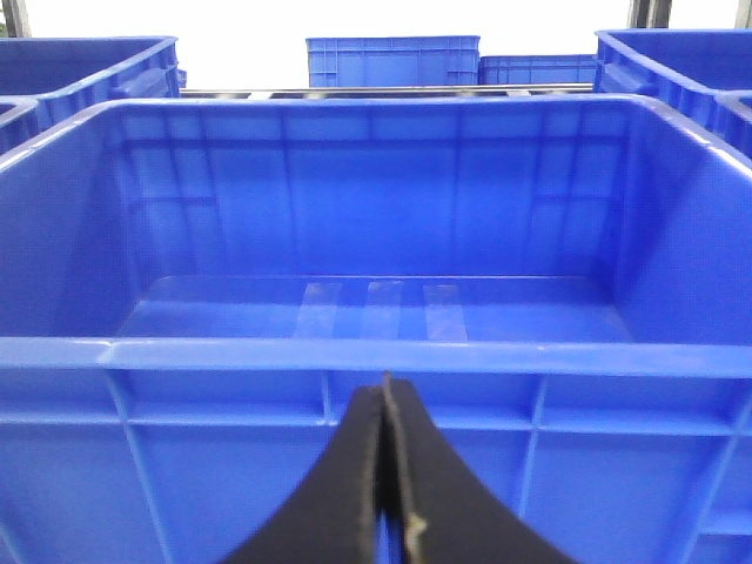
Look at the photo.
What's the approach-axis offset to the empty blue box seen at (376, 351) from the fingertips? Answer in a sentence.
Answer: For the fingertips to be even with the empty blue box seen at (376, 351), the arm must advance 6.5cm.
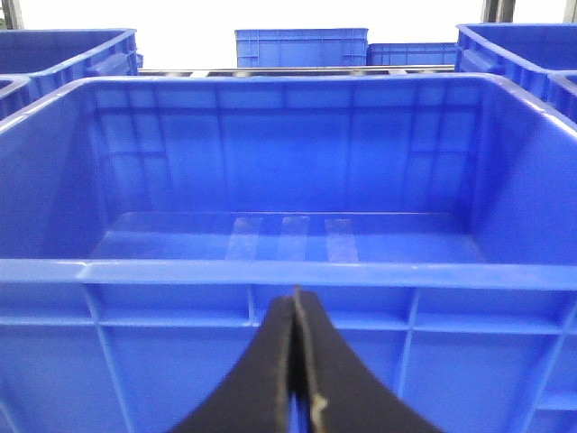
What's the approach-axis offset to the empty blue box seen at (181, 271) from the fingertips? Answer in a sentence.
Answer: For the fingertips to be even with the empty blue box seen at (181, 271), the arm must advance 6.5cm.
